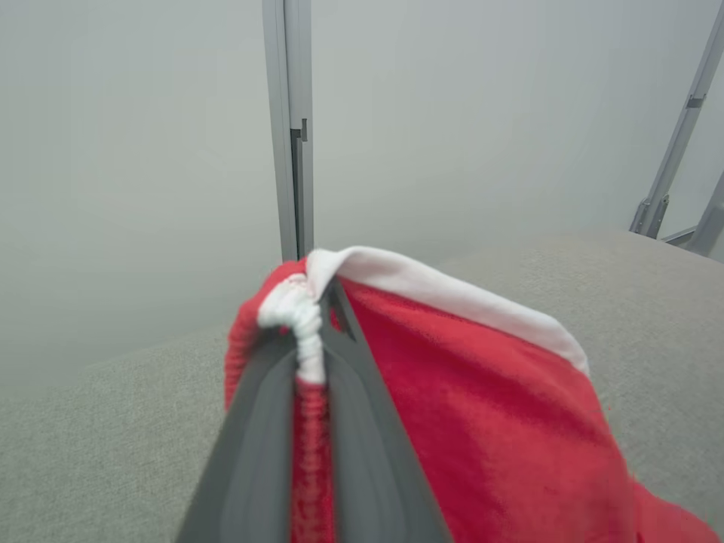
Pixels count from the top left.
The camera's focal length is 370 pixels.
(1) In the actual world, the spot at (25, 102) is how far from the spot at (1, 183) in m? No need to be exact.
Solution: 0.10
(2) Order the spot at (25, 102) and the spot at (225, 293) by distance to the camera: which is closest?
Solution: spot at (25, 102)
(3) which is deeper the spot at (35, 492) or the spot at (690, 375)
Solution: spot at (690, 375)
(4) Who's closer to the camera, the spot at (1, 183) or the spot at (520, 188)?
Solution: spot at (1, 183)
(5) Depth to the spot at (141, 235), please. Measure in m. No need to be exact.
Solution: 0.46
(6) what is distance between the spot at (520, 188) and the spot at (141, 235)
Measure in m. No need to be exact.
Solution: 0.73
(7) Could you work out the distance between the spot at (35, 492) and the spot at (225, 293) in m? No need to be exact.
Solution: 0.39
